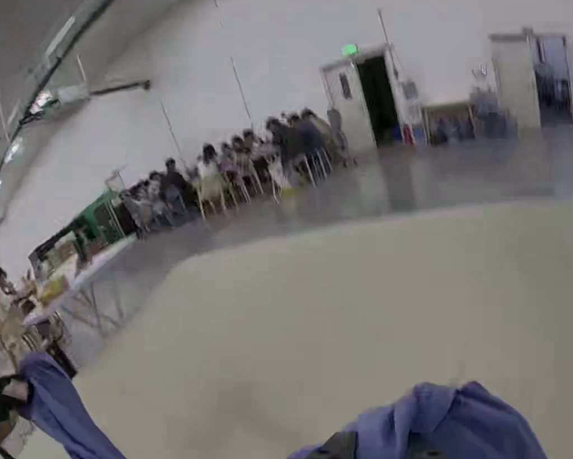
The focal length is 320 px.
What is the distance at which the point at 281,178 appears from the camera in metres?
5.067

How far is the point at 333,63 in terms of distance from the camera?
650.7 centimetres

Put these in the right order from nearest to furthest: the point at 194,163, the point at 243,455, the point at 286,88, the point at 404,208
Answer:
1. the point at 243,455
2. the point at 404,208
3. the point at 286,88
4. the point at 194,163

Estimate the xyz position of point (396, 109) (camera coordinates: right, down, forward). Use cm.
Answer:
(217.0, -268.0, 634.6)

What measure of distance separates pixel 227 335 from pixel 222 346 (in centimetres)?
4.4

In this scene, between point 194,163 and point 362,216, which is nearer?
point 362,216

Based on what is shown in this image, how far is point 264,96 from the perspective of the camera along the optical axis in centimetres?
736.5

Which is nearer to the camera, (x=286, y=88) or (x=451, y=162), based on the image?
(x=451, y=162)

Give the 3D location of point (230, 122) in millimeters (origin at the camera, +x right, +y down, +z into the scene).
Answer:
(-1496, -2712, 7919)

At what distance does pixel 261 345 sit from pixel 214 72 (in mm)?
8284

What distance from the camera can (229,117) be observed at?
788.5cm

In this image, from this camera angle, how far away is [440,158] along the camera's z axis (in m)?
4.589

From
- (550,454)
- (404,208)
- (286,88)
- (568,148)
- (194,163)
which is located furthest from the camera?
(194,163)

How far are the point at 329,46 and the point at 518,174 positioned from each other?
5.115m

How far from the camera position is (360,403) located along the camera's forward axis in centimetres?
44.5

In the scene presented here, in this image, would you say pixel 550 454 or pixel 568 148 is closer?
pixel 550 454

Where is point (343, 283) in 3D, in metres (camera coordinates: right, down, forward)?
(0.151, 0.143, 0.830)

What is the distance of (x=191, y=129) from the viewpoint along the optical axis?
27.528 ft

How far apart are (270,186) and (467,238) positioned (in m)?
5.175

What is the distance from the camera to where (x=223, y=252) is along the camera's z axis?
1.539 metres

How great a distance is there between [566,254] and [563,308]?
235 mm

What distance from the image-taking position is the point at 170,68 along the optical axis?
7.927 metres

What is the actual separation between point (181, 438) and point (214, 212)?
18.832ft
